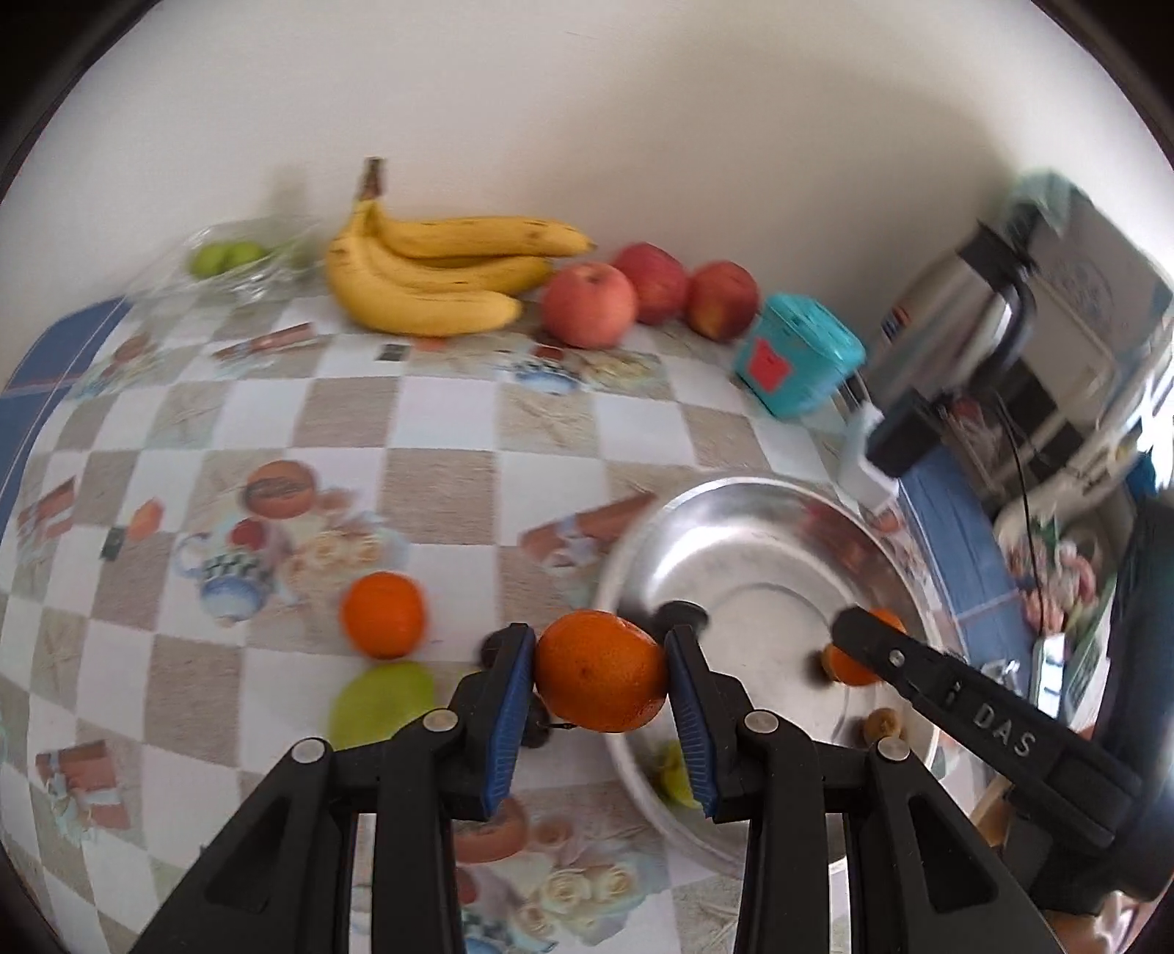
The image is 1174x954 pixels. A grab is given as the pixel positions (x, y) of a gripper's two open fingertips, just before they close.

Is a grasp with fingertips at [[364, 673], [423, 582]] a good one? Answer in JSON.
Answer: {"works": true}

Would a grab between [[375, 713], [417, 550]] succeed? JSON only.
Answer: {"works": true}

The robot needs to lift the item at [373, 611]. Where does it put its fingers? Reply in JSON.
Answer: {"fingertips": [[335, 655], [445, 594]]}

